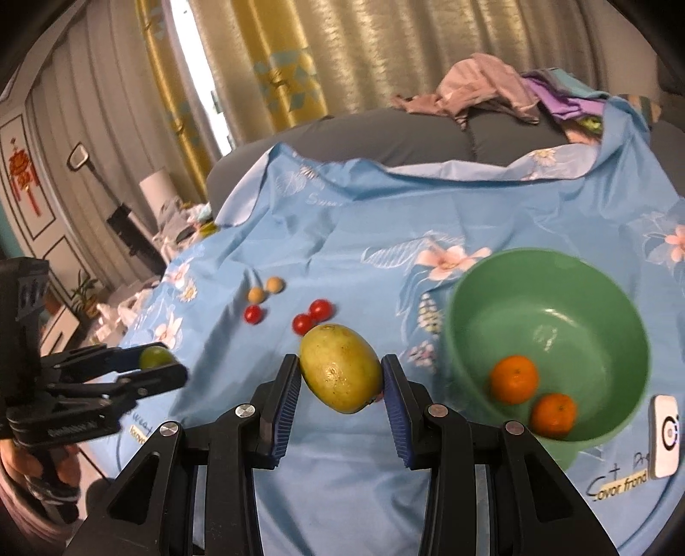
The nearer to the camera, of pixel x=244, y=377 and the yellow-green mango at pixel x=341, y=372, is the yellow-green mango at pixel x=341, y=372.
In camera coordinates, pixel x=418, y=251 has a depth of 14 inches.
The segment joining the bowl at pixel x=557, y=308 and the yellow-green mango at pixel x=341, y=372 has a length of 11 inches.
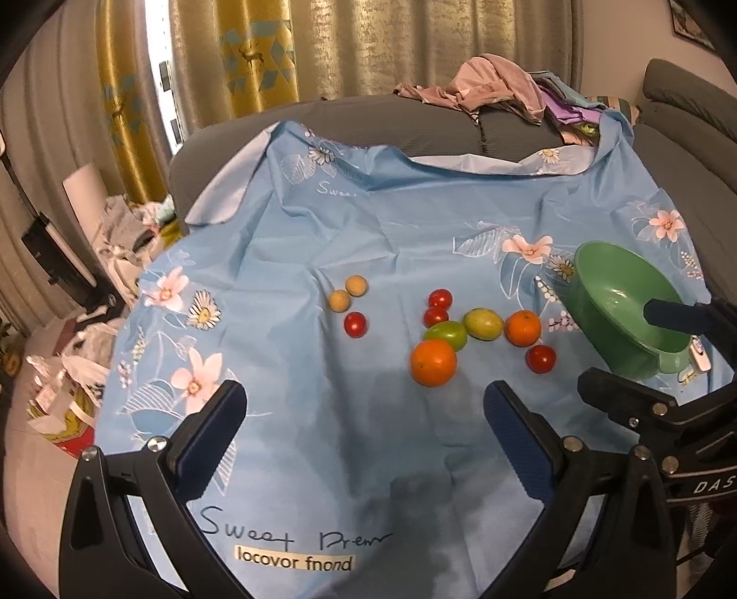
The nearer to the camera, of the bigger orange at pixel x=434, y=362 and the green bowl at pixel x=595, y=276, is the bigger orange.
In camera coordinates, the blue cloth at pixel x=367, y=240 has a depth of 16 inches.
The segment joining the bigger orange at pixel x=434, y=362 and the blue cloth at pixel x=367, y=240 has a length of 9 inches.
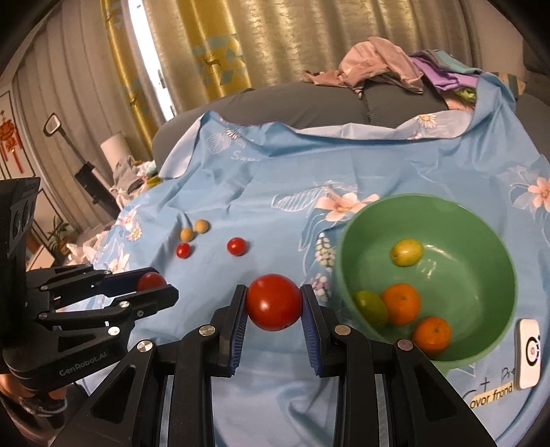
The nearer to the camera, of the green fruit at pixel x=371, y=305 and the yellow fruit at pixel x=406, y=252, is the green fruit.
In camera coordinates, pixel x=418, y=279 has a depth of 8 inches.
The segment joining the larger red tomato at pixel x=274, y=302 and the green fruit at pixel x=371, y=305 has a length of 5 inches.
